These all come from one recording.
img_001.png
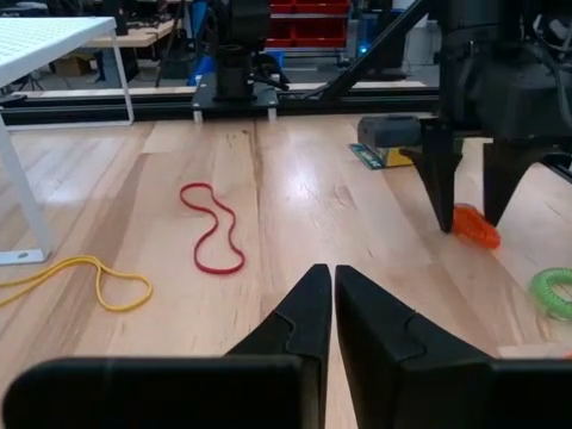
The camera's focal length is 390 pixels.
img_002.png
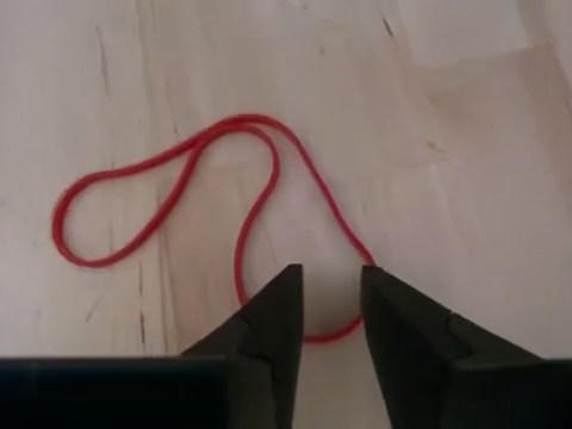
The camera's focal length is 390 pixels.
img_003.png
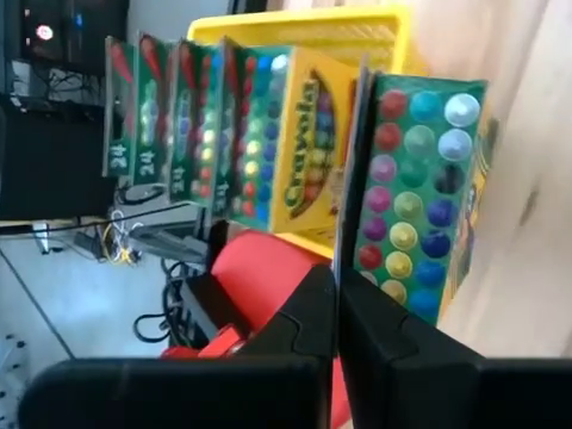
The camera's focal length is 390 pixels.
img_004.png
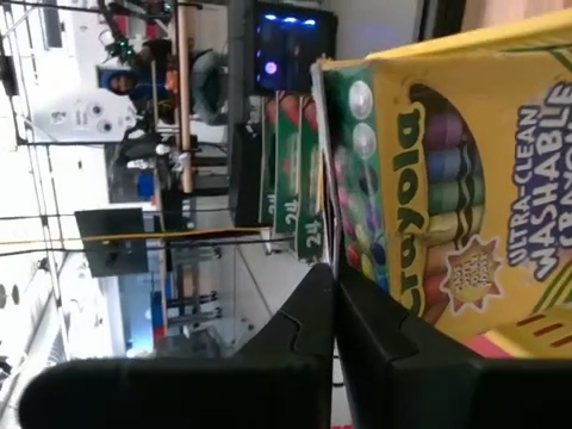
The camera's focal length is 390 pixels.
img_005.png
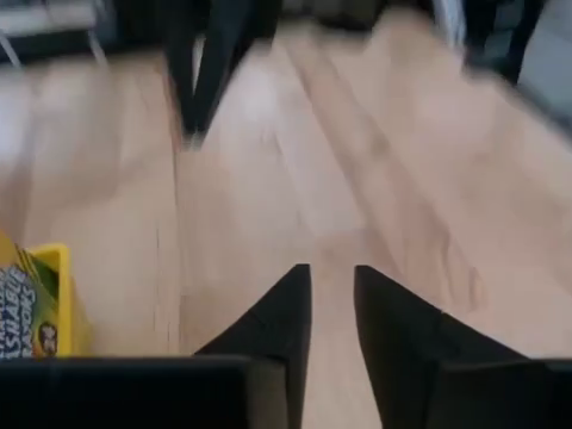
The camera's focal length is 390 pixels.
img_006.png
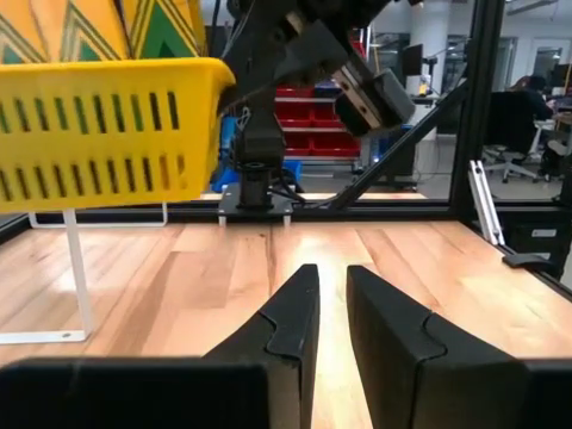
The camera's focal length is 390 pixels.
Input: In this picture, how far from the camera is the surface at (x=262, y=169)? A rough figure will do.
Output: 65 cm
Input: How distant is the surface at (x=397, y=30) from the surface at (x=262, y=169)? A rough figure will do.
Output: 374 cm
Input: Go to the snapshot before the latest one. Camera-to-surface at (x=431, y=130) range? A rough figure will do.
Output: 35 cm
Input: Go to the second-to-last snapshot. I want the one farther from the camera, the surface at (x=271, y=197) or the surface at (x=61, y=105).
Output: The surface at (x=61, y=105)
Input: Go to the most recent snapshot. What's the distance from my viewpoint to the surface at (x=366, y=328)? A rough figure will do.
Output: 8 cm
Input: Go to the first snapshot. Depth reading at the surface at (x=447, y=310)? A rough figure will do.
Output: 25 cm
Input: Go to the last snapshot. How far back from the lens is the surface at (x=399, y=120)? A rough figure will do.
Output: 24 cm
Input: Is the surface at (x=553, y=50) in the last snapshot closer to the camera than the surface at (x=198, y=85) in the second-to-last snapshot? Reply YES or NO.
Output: NO
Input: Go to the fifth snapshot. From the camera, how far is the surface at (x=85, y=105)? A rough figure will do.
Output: 41 cm
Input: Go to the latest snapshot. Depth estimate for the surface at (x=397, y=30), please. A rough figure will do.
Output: 376 cm
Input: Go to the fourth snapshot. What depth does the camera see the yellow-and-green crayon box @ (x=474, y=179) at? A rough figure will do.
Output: 11 cm
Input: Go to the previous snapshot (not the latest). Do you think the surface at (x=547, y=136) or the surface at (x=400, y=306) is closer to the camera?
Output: The surface at (x=400, y=306)
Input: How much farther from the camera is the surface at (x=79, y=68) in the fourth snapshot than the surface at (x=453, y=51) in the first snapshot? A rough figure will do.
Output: 326 cm
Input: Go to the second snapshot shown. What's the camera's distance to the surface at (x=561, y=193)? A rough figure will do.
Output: 12 cm
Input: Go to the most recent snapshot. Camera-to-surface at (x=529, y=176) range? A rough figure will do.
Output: 365 cm
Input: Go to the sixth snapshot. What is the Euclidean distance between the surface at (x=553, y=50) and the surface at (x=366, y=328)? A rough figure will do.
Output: 493 cm
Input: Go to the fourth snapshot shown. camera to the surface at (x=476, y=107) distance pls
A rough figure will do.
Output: 11 cm
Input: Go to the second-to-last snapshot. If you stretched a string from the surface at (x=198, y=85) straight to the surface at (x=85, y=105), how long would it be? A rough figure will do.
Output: 30 cm
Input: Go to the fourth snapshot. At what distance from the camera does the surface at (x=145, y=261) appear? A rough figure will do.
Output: 303 cm
